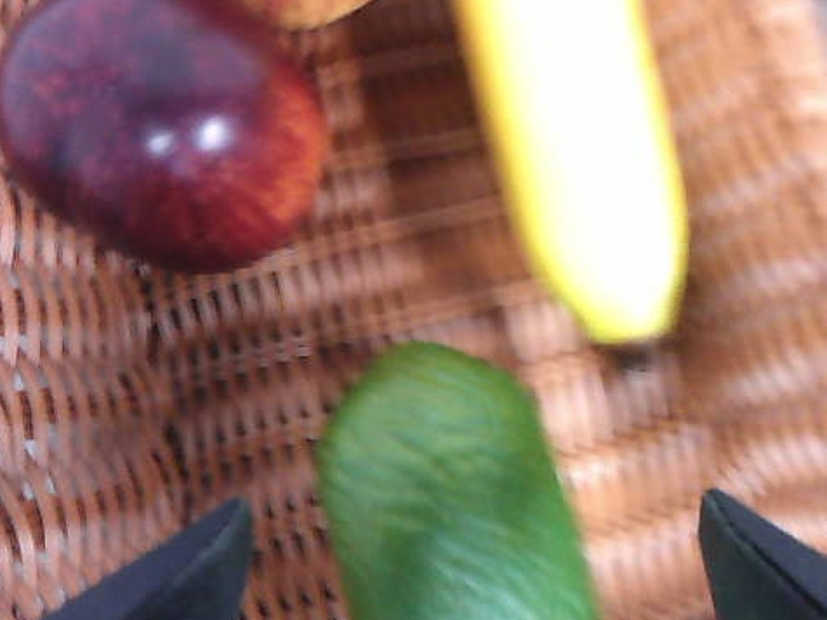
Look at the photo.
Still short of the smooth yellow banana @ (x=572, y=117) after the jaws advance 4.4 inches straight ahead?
No

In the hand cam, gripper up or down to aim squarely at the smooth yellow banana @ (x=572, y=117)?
Up

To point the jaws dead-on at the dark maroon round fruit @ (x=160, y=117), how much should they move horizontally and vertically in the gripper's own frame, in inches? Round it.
2 inches left; 2 inches up

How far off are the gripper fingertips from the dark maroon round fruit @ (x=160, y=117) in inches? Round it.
Approx. 4 inches

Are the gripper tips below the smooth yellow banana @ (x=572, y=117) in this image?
Yes

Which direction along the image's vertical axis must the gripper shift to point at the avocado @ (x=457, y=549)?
Down

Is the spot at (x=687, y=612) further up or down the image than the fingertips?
Down

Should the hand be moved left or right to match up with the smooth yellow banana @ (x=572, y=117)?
Right

